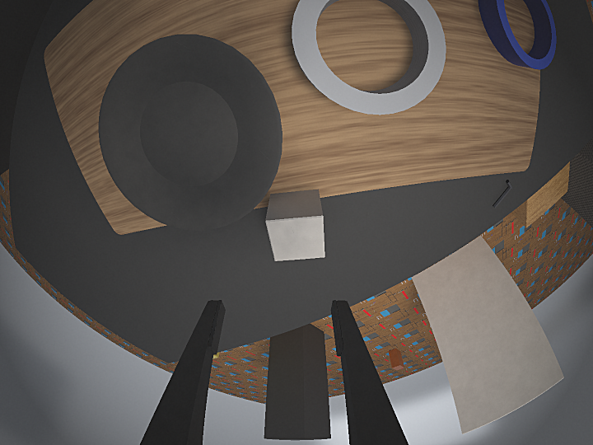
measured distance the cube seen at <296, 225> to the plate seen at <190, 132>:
11.2 cm
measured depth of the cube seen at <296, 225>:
17.0 cm
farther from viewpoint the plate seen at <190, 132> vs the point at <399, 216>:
The point at <399, 216>
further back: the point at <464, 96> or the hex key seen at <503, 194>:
The hex key seen at <503, 194>
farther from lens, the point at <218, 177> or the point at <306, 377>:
The point at <306, 377>
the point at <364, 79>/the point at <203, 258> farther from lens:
The point at <203, 258>
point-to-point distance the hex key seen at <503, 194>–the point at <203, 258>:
35.7 cm
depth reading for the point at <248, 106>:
14.7 cm
